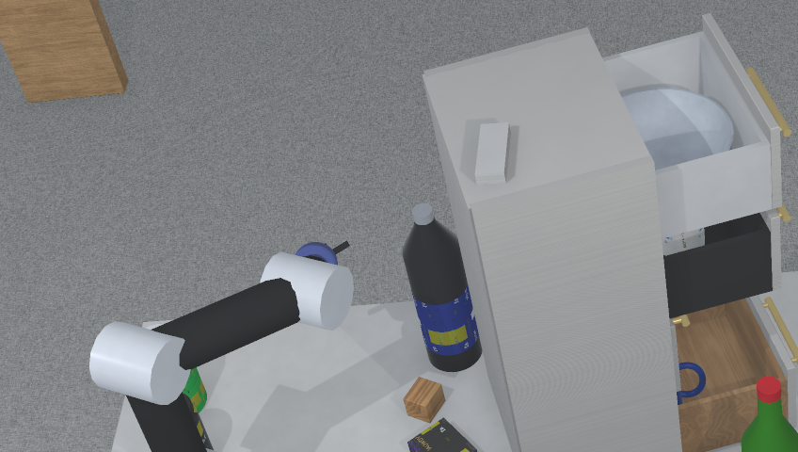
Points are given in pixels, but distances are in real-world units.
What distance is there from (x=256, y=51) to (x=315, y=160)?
1.767 ft

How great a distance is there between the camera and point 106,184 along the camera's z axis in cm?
414.1

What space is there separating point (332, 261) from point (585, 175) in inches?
21.57

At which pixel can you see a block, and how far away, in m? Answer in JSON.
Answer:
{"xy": [492, 153], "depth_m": 1.915}

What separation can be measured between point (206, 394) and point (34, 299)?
1436mm

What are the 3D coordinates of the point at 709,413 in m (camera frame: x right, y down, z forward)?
(0.436, 0.264, 2.239)

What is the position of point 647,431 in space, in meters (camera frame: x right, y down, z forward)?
(0.345, 0.285, 2.206)

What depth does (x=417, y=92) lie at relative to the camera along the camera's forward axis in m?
4.18

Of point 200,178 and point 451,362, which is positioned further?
point 200,178

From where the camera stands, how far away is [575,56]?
80.73 inches

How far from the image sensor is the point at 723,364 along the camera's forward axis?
2.40 metres

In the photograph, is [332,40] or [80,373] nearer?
[80,373]

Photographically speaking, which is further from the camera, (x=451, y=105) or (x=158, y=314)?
(x=158, y=314)

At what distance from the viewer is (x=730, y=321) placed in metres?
2.45

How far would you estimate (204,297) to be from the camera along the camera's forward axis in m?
3.77

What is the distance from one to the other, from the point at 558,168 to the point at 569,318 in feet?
0.74

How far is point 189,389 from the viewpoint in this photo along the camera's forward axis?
8.191ft

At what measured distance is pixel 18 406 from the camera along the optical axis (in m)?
3.62
